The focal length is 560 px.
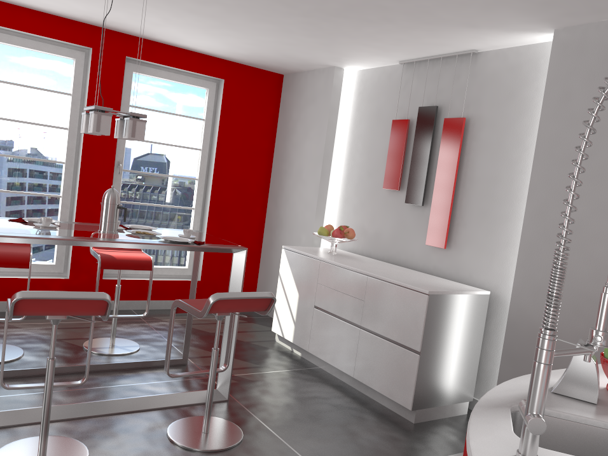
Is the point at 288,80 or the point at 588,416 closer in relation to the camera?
the point at 588,416

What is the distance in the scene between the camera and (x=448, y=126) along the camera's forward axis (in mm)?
4346

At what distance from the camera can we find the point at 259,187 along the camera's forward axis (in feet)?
20.3

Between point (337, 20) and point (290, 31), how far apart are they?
1.83 ft

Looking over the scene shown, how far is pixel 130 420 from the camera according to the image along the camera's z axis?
3.20 m

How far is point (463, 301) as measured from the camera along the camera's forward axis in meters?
3.76

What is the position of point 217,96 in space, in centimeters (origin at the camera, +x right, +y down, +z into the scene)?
(-90, -137, 590)

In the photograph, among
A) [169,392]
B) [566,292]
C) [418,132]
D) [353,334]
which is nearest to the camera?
[566,292]

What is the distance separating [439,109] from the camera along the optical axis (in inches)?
177

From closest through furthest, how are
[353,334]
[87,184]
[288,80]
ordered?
[353,334]
[87,184]
[288,80]

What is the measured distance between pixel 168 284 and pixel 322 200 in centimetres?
179

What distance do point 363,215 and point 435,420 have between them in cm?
205

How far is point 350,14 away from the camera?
148 inches

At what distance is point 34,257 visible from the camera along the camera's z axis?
5165 mm

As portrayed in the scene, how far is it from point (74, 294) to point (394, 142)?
3149 millimetres

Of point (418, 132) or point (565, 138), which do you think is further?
point (418, 132)

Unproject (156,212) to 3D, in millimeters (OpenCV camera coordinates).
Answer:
(-1494, -154, 5724)

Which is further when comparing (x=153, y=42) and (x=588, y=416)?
(x=153, y=42)

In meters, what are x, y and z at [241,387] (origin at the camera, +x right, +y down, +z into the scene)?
(-0.43, 1.10, 3.90)

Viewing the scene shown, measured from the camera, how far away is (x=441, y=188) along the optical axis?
4.36m

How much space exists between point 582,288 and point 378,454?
1501 mm

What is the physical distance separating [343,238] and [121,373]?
6.58 feet

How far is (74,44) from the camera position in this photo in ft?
16.4
